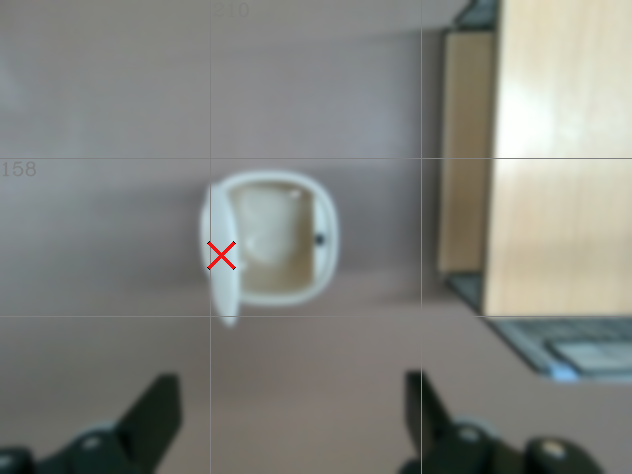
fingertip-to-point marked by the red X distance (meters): 0.199
